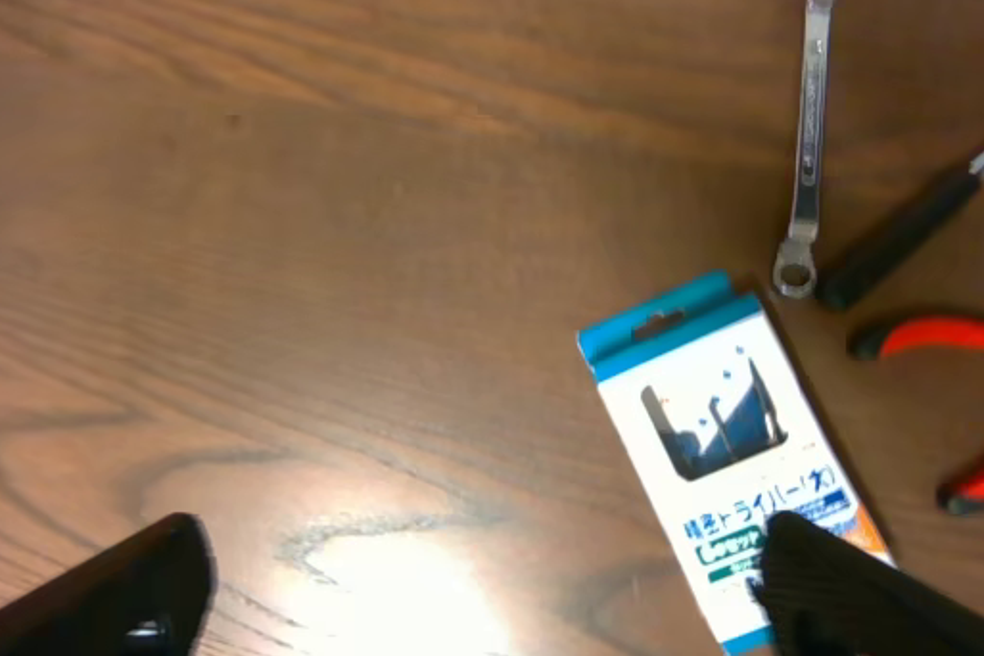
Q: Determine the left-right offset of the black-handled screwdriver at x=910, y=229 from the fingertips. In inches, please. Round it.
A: right: 7in
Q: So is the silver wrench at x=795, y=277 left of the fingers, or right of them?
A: right
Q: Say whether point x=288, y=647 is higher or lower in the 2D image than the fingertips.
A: lower
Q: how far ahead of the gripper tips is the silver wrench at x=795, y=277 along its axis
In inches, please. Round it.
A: 8in
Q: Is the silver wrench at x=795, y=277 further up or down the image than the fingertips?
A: up
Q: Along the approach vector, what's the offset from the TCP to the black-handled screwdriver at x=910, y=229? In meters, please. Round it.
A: 0.19m
